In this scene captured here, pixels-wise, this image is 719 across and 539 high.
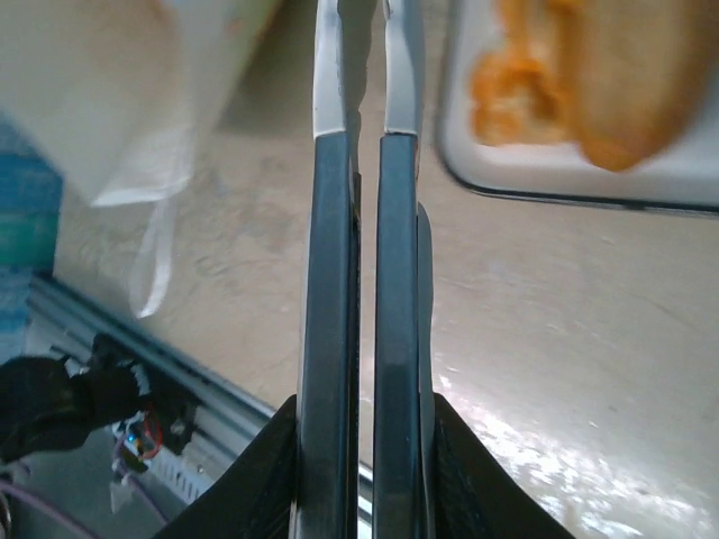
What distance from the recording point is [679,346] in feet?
0.774

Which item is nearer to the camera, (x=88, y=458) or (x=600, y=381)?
(x=600, y=381)

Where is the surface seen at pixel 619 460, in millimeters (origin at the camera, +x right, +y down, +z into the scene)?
(150, 112, 251)

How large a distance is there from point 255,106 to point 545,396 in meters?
0.341

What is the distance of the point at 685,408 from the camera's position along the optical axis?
0.769 ft

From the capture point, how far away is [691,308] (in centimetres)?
23.3

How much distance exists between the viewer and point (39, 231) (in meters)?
0.662

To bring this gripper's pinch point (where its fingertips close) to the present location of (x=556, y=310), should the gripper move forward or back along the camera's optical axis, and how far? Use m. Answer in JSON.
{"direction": "forward", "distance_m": 0.173}

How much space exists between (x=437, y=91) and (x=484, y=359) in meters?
0.188

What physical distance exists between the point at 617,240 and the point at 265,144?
293 millimetres

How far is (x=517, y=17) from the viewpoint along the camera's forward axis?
25.0 centimetres

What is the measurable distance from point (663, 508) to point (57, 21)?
0.447 metres

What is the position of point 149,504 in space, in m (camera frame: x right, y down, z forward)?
(-0.238, 0.270, 0.494)

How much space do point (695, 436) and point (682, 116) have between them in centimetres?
16.6

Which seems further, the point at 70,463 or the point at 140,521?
the point at 70,463

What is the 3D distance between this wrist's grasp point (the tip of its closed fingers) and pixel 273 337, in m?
0.313

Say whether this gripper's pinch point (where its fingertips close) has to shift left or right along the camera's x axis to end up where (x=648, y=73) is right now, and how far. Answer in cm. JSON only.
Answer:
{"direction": "right", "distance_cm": 13.2}

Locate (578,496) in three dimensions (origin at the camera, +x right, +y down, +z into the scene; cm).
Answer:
(13.2, 13.9, 26.3)

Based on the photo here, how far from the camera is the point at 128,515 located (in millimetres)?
522

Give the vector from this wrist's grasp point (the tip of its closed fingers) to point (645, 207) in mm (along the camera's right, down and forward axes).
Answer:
(149, -64, 134)

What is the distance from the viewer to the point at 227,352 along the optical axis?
0.429m

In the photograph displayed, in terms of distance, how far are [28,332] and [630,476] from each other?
792 millimetres

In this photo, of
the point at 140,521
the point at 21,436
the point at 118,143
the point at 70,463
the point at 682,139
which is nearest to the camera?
the point at 682,139

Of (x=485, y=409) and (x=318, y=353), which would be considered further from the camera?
(x=485, y=409)

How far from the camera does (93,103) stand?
0.954 ft

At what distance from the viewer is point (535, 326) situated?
27.6cm

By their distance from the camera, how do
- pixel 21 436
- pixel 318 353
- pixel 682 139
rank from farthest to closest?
pixel 21 436
pixel 682 139
pixel 318 353
